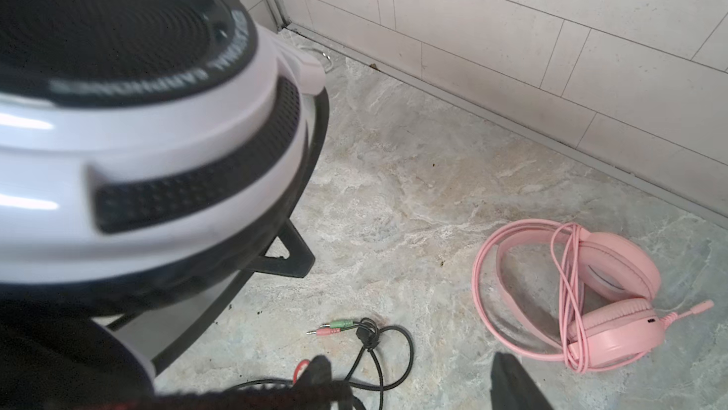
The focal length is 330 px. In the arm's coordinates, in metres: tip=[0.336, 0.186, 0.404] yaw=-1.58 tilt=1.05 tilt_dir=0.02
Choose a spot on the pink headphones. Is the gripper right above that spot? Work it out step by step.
Pink headphones: pixel (607, 337)
Where the gripper would land: (421, 407)
Offset right in the picture ~ 0.208 m
Offset up in the picture ~ 0.057 m
Picture right, in the arm's axes = (cos(yaw), sin(yaw)) = (cos(-1.58), sin(-1.58)) = (-0.009, -1.000)
Picture up, in the arm's axes = (-sin(yaw), cos(yaw)) = (1.000, -0.009)
Move = offset right * picture right + offset up * picture up = 0.208 * (-0.009, -1.000) + 0.057 * (1.000, -0.009) = (0.055, -0.209) m
New position = tip + move = (0.336, 0.186) + (0.055, -0.209) = (0.391, -0.023) m
Distance to move = sqrt(0.055**2 + (-0.209)**2) = 0.216 m
Lined up (within 0.02 m)? 0.216 >= 0.02, so no
